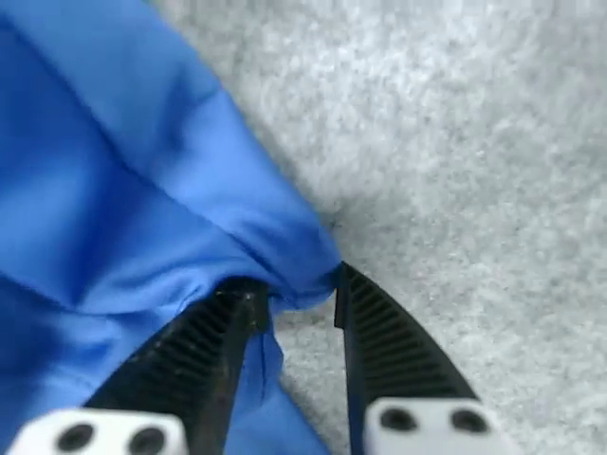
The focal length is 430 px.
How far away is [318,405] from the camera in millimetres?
174

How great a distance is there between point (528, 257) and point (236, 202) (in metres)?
0.092

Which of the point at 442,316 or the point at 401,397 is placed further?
the point at 442,316

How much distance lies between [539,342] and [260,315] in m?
0.104

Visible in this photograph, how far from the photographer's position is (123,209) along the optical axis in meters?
0.130

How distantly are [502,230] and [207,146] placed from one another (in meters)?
0.090

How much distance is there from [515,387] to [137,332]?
5.71 inches

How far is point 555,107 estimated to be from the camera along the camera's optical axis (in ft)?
0.357

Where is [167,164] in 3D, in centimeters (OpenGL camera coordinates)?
(-3.8, 1.6, -12.5)

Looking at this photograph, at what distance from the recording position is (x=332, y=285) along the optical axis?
13.8 cm

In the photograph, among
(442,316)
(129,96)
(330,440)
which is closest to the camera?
(129,96)

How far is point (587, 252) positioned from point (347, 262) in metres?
0.074

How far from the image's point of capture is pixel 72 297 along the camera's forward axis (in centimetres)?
14.2

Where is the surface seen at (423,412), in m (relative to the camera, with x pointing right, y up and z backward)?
(0.023, -0.035, -0.079)

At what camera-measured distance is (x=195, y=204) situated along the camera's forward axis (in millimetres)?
128

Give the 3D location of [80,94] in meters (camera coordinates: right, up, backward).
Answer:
(-0.057, 0.034, -0.114)

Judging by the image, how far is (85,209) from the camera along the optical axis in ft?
0.420

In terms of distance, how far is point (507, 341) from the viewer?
156mm

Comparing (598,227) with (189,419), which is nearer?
(189,419)

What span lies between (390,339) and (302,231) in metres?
0.046

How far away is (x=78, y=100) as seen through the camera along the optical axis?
0.115 metres

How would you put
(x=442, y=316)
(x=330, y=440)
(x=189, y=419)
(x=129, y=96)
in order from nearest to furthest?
(x=189, y=419) → (x=129, y=96) → (x=442, y=316) → (x=330, y=440)

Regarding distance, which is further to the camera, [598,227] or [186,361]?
[598,227]
